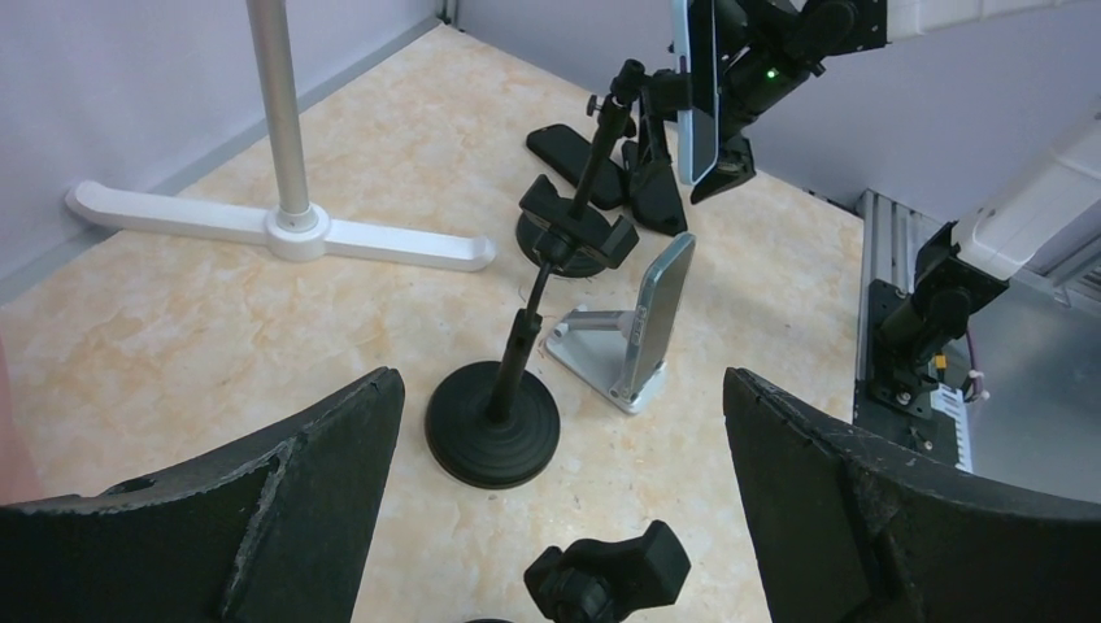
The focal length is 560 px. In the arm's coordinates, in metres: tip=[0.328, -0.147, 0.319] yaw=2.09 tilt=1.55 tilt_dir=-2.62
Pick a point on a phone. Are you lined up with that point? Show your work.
Phone: at (697, 78)
Where the gripper would land if it went straight down: (485, 617)
Gap right in the picture ≈ 0.121 m
Gap up in the picture ≈ 0.340 m
Picture right, in the arm's axes = (cos(yaw), sin(yaw)) = (cos(2.09), sin(2.09)) = (-0.496, 0.868)
Picture up, in the arm's axes = (-sin(yaw), cos(yaw)) = (-0.868, -0.496)
Move = gap right × picture right + gap up × picture up = 0.121 × (-0.496, 0.868) + 0.340 × (-0.868, -0.496) = (-0.355, -0.064) m
Goal = tip + move = (0.328, -0.147) + (-0.355, -0.064) = (-0.027, -0.211) m
Distance to move = √((-0.355)² + (-0.064)²) = 0.361 m
Lined up (within 0.02 m)? 0.361 ≥ 0.02, so no
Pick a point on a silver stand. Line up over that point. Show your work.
Silver stand: at (591, 353)
Where the gripper would land if it went straight down: (485, 617)
Gap right in the picture ≈ 0.079 m
Gap up in the picture ≈ 0.228 m
Picture right, in the arm's axes = (cos(yaw), sin(yaw)) = (cos(2.09), sin(2.09)) = (-0.496, 0.868)
Picture up, in the arm's axes = (-sin(yaw), cos(yaw)) = (-0.868, -0.496)
Move = gap right × picture right + gap up × picture up = 0.079 × (-0.496, 0.868) + 0.228 × (-0.868, -0.496) = (-0.237, -0.045) m
Goal = tip + move = (0.328, -0.147) + (-0.237, -0.045) = (0.091, -0.192) m
Distance to move = √((-0.237)² + (-0.045)²) = 0.241 m
Already lined up (within 0.02 m)? 0.241 ≥ 0.02, so no
